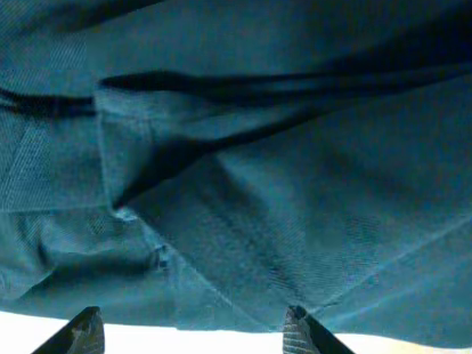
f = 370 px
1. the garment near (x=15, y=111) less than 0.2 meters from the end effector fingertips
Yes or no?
yes
